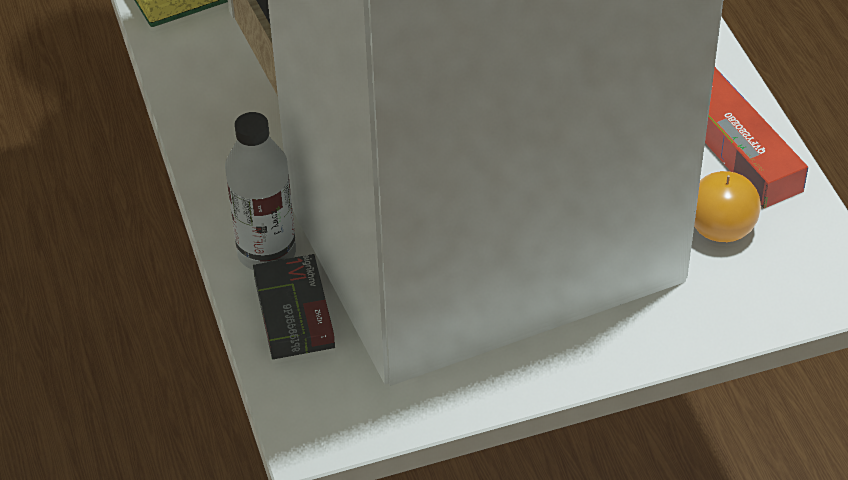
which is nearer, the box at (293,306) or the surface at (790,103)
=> Closer: the box at (293,306)
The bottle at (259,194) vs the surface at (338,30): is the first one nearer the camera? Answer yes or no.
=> no
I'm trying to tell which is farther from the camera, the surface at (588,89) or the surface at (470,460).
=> The surface at (470,460) is more distant.
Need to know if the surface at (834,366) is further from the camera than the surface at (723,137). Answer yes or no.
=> yes
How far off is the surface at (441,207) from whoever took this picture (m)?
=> About 1.56 m.
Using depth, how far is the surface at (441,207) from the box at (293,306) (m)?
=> Best guess: 0.24 m.
